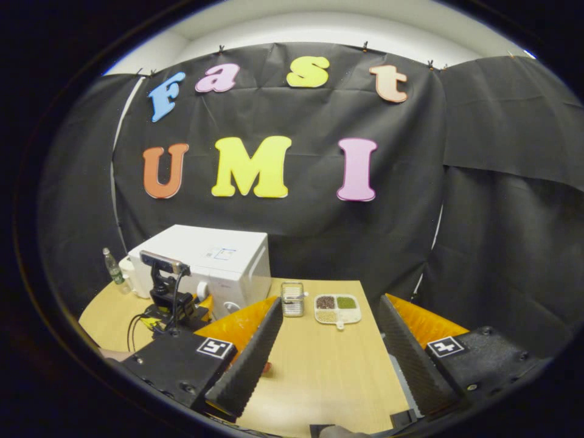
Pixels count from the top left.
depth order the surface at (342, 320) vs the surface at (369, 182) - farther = The surface at (369, 182).
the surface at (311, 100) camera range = 0.727 metres.
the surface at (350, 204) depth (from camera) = 0.814 metres.
